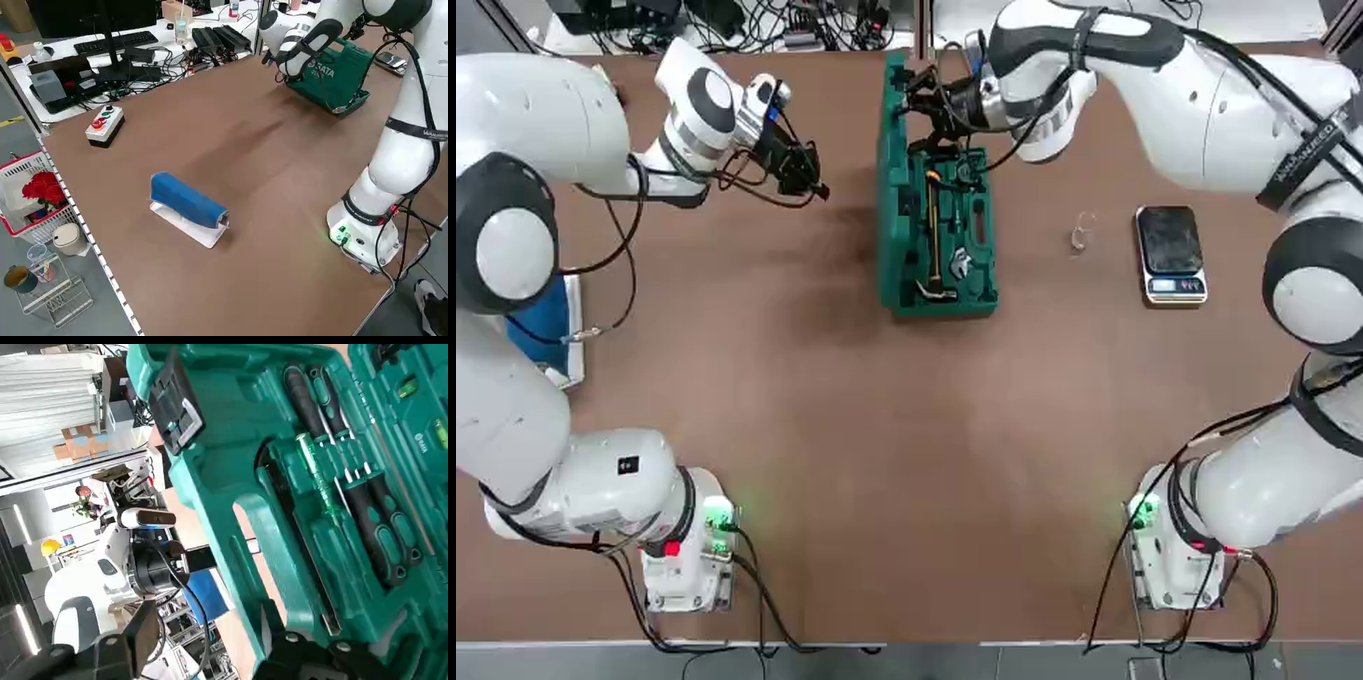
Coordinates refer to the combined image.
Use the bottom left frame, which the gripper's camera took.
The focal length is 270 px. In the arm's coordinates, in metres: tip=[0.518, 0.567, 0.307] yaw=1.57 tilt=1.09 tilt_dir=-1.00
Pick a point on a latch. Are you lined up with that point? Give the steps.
Latch: pixel (175, 406)
Spot straight below the gripper: (316, 550)
Gap right in the image: about -0.066 m
Gap up in the image: about 0.095 m
Image right, in the arm's axes = (cos(yaw), sin(yaw)) = (cos(1.57), sin(1.57)) = (0.001, 1.000)
Image up, in the arm's axes = (-sin(yaw), cos(yaw)) = (-1.000, 0.001)
Move = gap right * image right + gap up * image up = -0.066 * (0.001, 1.000) + 0.095 * (-1.000, 0.001) = (-0.095, -0.066) m
Goal = tip + move = (0.518, 0.567) + (-0.095, -0.066) = (0.423, 0.501) m
Distance to move = sqrt((-0.095)^2 + (-0.066)^2) = 0.116 m
Lined up (within 0.02 m)? 0.116 >= 0.02, so no
